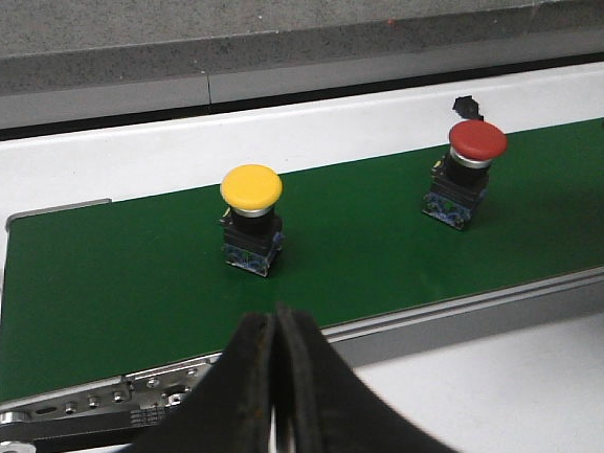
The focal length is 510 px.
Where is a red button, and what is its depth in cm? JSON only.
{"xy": [476, 140], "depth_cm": 35.2}
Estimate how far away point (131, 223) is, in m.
0.396
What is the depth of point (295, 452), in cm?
8.2
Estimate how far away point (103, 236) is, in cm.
38.8
